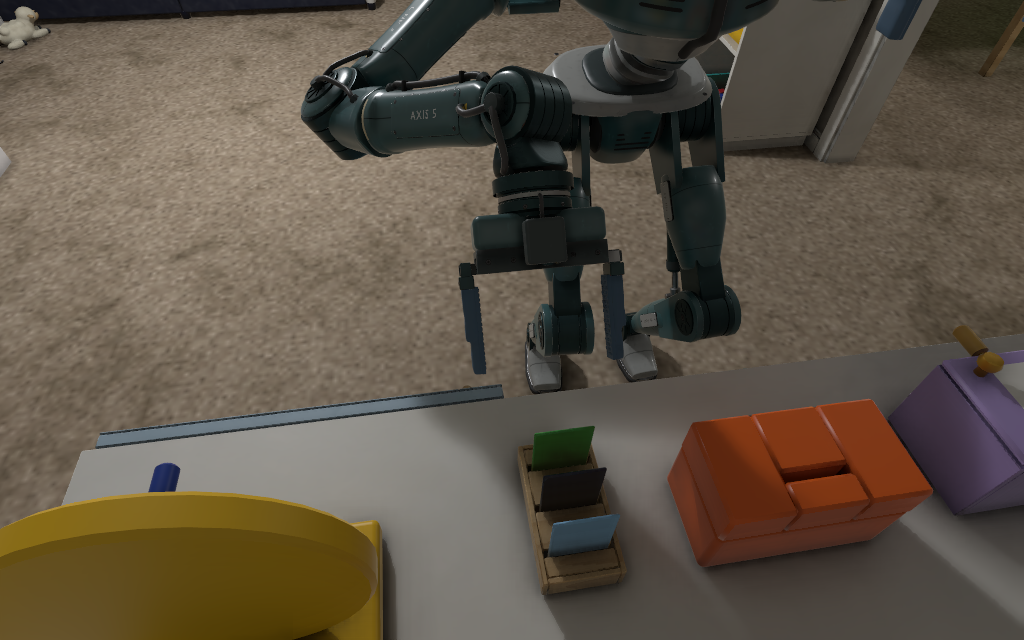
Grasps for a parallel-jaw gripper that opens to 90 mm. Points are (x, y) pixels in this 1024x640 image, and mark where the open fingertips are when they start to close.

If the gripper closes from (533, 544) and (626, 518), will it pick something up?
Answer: Yes

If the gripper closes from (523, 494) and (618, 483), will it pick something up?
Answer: Yes

